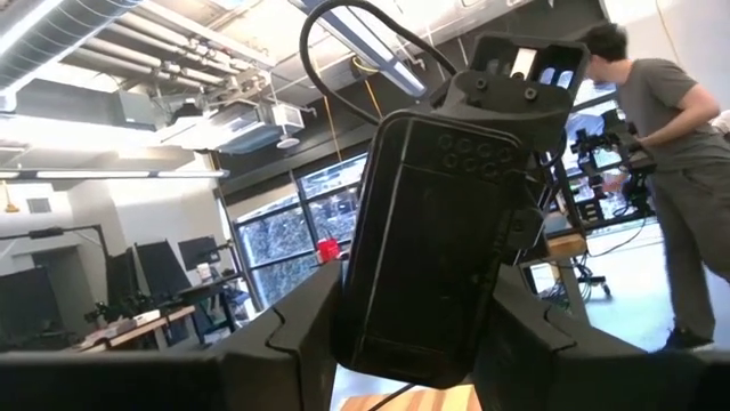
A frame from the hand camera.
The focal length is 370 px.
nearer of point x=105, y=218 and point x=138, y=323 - point x=138, y=323
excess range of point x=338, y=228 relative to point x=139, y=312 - 1.74 m
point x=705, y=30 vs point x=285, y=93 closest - point x=705, y=30
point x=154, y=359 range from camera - 0.03 m
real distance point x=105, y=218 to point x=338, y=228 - 2.79 m
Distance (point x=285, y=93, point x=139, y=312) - 2.99 m
